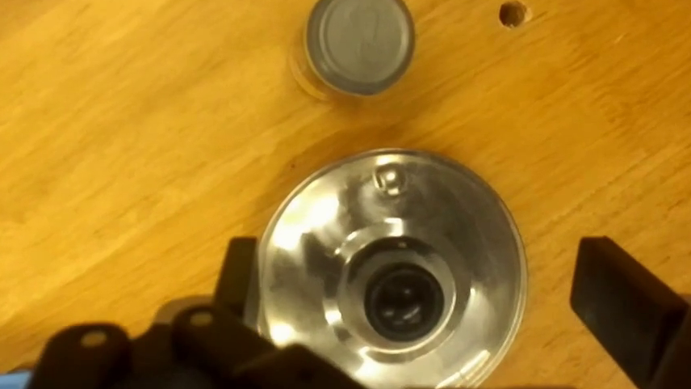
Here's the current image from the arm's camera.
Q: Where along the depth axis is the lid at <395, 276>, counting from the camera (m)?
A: 0.185
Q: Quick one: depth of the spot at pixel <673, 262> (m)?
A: 0.226
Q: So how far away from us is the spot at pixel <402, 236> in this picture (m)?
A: 0.194
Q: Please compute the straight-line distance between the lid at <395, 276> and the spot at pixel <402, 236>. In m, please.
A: 0.015
